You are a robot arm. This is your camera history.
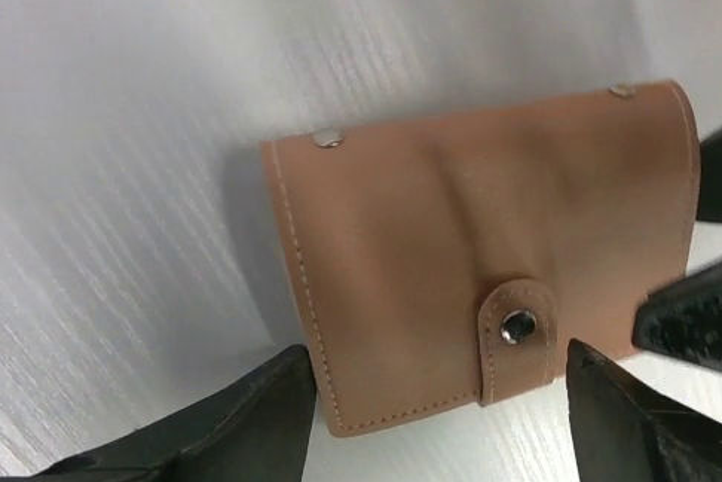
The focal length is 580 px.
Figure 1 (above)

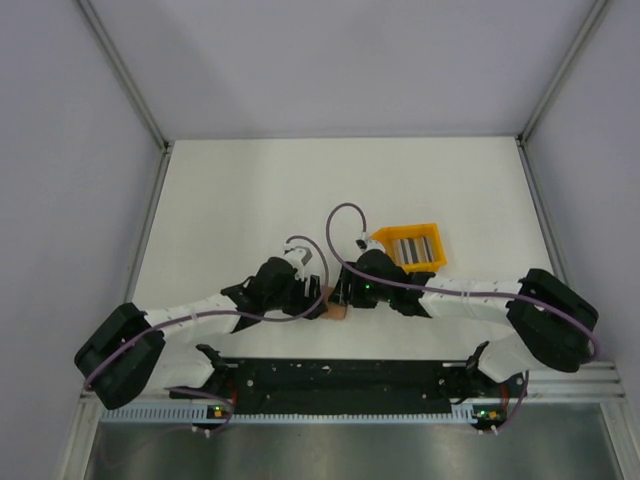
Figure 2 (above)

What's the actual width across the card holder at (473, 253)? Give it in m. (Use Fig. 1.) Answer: 0.07 m.
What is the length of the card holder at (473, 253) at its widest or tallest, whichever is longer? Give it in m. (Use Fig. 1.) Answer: 0.10 m.
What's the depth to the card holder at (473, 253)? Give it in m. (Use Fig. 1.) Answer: 0.14 m.
